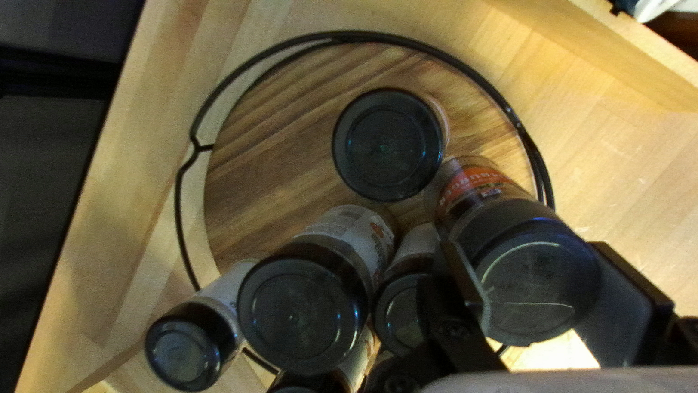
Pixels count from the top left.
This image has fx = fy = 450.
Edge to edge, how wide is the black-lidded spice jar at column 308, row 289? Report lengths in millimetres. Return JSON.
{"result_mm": 50}

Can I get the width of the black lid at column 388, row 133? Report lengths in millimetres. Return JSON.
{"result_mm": 43}

